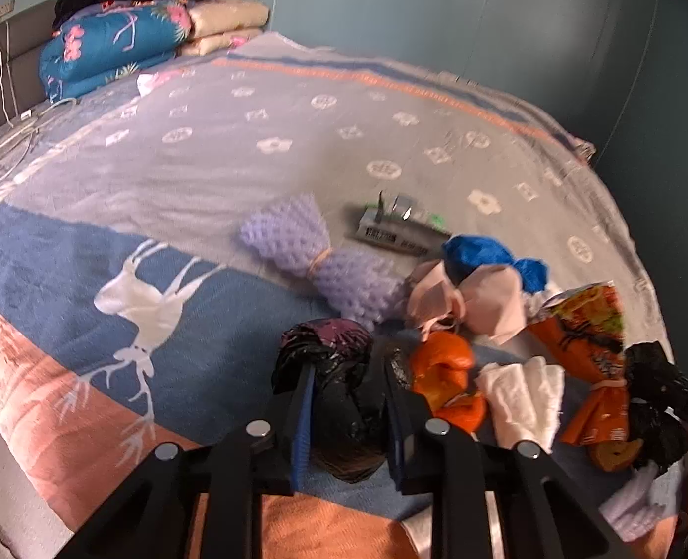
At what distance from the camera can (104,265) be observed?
0.195 metres

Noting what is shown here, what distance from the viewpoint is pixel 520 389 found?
154 mm

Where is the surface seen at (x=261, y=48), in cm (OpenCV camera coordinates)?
(-25.4, -72.1, 71.9)

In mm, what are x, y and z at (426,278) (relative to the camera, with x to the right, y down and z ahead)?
(50, -1, 182)

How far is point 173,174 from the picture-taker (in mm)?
299

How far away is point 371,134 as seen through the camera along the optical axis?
1.391 feet

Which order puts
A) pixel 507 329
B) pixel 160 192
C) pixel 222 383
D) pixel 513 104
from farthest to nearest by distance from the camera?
1. pixel 513 104
2. pixel 160 192
3. pixel 507 329
4. pixel 222 383

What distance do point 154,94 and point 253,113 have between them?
31.6 cm

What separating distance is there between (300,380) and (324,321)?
39mm

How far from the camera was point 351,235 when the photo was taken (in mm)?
269

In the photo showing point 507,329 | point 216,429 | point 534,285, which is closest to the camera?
point 216,429

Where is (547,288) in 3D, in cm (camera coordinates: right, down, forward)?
(17.9, 0.6, 22.6)

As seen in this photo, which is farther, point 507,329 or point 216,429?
point 507,329

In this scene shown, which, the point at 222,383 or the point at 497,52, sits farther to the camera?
the point at 497,52

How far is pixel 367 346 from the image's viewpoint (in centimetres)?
12.9

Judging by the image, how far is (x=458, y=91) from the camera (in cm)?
64.8

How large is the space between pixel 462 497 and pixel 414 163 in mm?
398

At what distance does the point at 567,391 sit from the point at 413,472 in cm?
20.2

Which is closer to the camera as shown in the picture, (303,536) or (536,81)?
(303,536)

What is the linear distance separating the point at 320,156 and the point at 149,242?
0.231 metres

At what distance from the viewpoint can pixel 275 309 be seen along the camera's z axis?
0.202m

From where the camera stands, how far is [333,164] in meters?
0.354

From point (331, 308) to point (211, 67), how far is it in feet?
2.491
